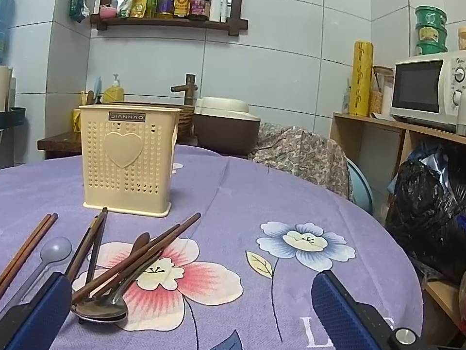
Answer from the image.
Left/right direction to push the utensil holder at pixel (128, 166) to the reddish-brown chopsticks at pixel (16, 268): left.
Along the camera's depth axis, the reddish-brown chopsticks at pixel (16, 268) relative to the utensil holder at pixel (128, 166) is closer.
to get centred horizontally in the frame, the grey plastic spoon at pixel (57, 251) needs to go right.
In image terms, the vertical direction the utensil holder at pixel (128, 166) must move to reach the grey plastic spoon at pixel (57, 251) is down.
The way the reddish-brown chopsticks at pixel (16, 268) must go, vertically in the frame, to land at the utensil holder at pixel (128, 166) is up.
